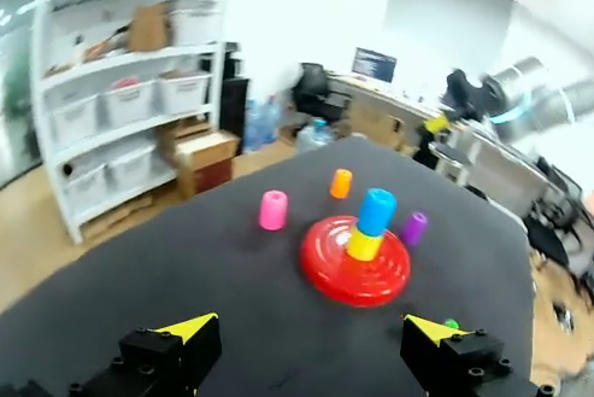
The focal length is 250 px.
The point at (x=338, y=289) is 0.6 inches above the table.
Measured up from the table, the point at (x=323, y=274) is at 0.8 inches.
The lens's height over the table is 11.0 inches.
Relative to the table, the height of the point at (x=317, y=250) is 0.9 inches.
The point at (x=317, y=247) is 0.9 inches above the table.
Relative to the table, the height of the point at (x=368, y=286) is 0.8 inches.
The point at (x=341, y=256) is 0.9 inches above the table.
